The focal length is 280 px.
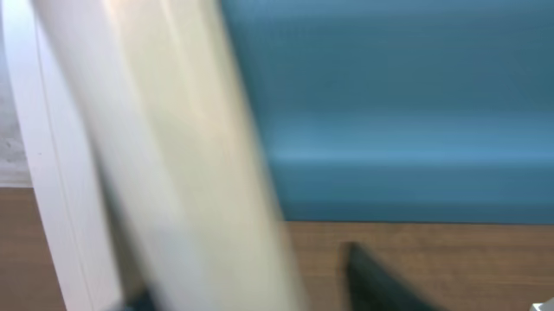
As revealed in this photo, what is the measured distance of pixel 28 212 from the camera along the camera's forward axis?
437mm

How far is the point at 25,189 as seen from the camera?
1.617ft

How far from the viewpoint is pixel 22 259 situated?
355 millimetres

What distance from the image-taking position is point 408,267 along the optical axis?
12.15 inches

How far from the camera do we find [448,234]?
0.344 m

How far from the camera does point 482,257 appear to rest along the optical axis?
12.34 inches

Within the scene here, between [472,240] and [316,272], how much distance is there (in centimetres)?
19.1

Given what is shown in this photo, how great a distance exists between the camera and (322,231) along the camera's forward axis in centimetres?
36.7

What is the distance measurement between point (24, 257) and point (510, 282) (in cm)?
56.2

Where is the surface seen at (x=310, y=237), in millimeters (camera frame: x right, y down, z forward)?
(44, 101, 358)

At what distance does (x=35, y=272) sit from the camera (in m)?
0.336

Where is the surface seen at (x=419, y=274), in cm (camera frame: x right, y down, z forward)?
(15.3, 12.5, 30.0)

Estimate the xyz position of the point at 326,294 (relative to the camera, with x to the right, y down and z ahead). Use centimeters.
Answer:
(5.3, 14.0, 28.9)

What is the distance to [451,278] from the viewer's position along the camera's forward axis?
0.961 ft

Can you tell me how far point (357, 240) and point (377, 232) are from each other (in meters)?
0.029
